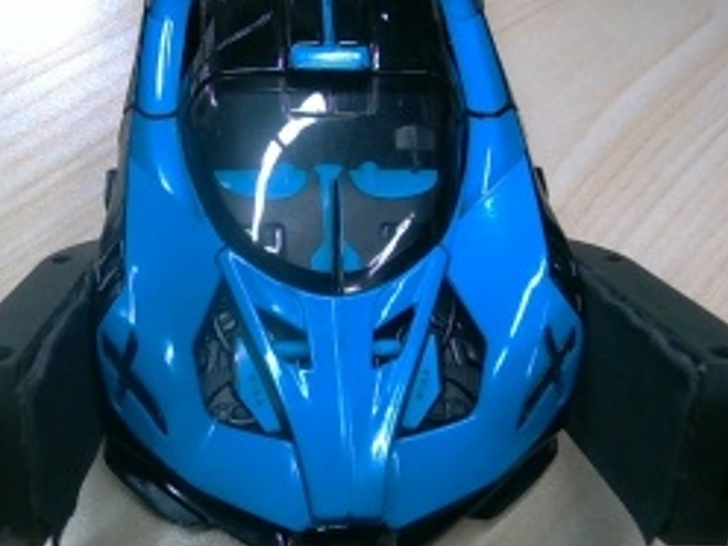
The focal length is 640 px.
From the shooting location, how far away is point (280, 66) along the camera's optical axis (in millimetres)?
84

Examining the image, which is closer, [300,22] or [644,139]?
[300,22]

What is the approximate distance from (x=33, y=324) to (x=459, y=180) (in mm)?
57

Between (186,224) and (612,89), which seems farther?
(612,89)

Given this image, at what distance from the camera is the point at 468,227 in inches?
3.37

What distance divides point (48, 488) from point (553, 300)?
2.44 inches

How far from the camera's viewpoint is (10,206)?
4.43 inches

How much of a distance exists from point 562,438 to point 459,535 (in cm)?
2.2

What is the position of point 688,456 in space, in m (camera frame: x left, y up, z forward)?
(-0.032, -0.018, 0.070)

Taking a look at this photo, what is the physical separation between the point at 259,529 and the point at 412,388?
0.078ft

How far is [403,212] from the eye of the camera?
0.276ft

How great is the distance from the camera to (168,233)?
78 mm

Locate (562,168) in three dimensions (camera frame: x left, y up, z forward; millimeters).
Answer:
(-39, 21, 134)

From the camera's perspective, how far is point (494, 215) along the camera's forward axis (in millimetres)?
86

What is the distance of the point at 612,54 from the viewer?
0.15 meters

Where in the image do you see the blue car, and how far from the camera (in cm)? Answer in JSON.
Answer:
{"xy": [336, 224], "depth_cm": 8.2}

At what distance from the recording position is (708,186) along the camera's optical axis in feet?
0.45

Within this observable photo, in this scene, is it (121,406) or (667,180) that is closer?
(121,406)
